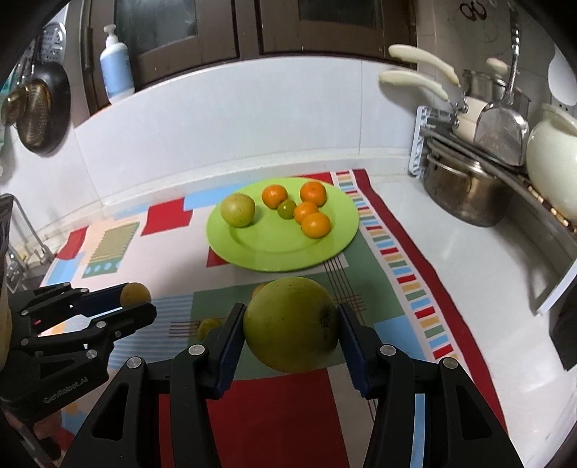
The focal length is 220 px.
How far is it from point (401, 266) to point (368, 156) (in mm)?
264

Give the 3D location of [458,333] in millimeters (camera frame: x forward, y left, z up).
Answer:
(175, -179, -92)

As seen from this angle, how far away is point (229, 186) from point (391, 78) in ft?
1.199

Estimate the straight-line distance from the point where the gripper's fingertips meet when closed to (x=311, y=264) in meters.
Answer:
0.115

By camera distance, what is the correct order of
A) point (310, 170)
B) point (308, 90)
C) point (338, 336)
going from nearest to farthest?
point (338, 336)
point (308, 90)
point (310, 170)

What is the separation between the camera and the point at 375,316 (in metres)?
0.207

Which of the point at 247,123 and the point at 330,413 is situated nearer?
the point at 330,413

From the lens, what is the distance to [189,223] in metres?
0.349

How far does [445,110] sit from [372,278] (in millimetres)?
444

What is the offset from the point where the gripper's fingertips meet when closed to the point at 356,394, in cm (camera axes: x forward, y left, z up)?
(2.4, -5.3, -8.8)

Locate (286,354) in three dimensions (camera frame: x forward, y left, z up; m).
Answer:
(0.088, 0.002, -0.046)

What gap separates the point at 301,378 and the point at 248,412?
5.5 centimetres

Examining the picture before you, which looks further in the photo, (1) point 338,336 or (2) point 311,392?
(2) point 311,392

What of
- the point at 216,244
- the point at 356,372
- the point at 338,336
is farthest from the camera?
the point at 216,244

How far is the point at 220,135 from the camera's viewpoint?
0.349 metres

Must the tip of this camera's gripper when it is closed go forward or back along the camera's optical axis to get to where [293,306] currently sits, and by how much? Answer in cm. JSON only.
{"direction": "back", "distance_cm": 3.7}

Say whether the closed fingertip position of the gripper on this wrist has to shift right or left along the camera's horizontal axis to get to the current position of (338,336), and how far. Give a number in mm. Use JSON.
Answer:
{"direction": "right", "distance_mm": 22}

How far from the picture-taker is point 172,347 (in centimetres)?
19.0

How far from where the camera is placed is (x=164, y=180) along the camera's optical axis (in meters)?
0.380

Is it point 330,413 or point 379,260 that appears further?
point 379,260

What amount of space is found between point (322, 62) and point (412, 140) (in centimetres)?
26.1

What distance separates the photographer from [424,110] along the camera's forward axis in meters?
0.317

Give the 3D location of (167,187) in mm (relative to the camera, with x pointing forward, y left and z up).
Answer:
(379, 247, 119)

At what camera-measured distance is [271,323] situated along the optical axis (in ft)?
0.296

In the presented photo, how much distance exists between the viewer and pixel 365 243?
28.6cm

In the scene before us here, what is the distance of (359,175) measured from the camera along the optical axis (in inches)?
15.47

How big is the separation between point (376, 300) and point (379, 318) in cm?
2.3
